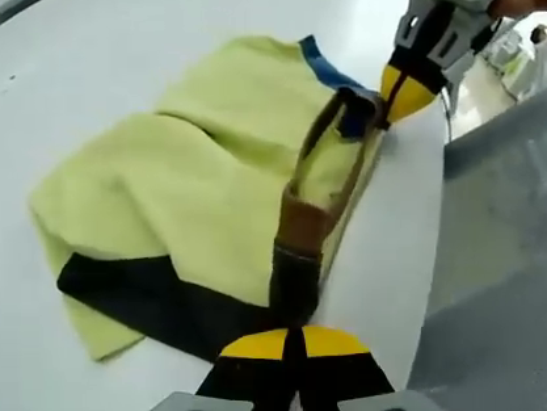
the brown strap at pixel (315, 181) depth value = 20cm
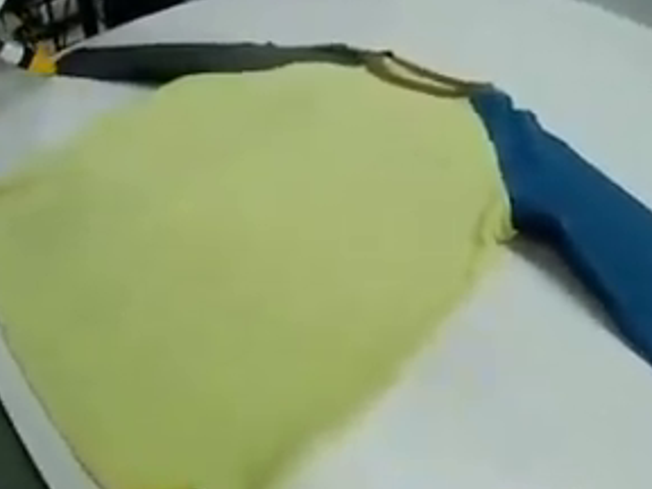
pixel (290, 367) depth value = 21cm
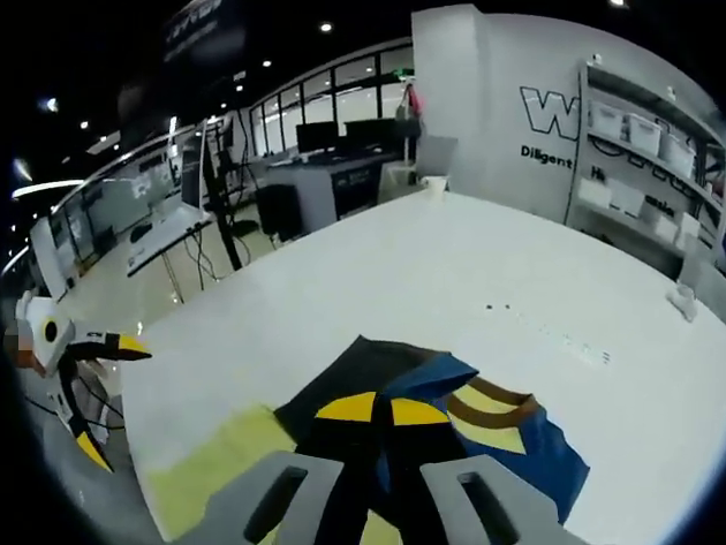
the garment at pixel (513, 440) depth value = 17cm
